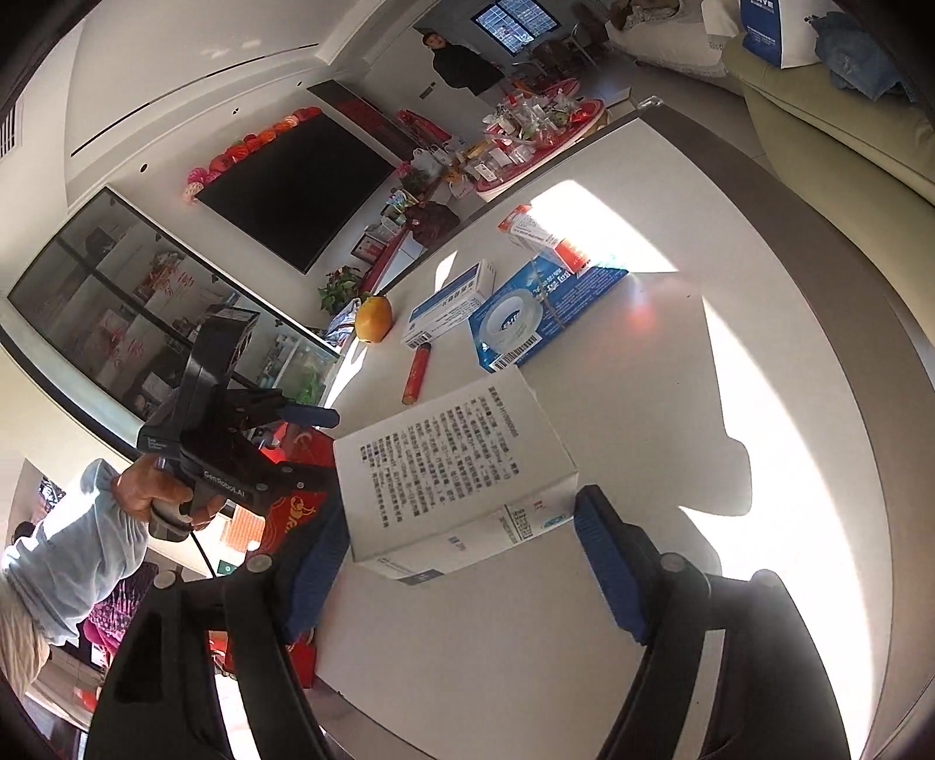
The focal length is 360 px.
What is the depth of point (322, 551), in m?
0.083
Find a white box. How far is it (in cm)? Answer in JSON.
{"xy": [468, 473], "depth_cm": 10.0}
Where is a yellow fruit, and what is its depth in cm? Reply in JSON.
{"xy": [374, 317], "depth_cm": 53.5}
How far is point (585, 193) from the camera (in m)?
0.348
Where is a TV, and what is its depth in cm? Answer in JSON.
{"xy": [300, 188], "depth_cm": 226.0}
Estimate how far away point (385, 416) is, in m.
0.402
